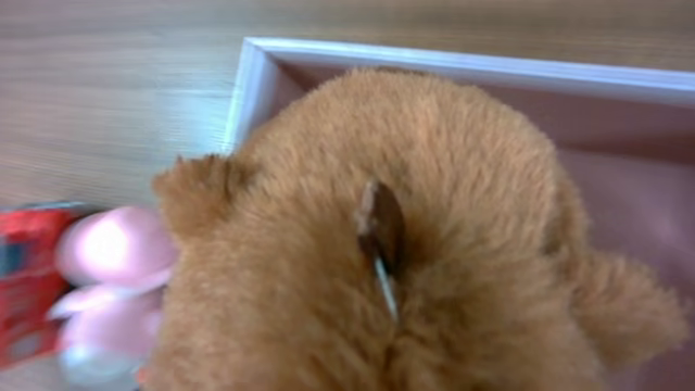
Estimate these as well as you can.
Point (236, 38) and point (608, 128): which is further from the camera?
Point (236, 38).
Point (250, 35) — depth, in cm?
Roughly 23.3 cm.
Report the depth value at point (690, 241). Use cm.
Roughly 17.0 cm.
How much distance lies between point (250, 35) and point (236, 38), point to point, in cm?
Roughly 1.0 cm.
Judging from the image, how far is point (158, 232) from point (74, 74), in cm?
Roughly 16.4 cm.
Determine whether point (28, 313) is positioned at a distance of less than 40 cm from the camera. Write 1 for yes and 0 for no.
1
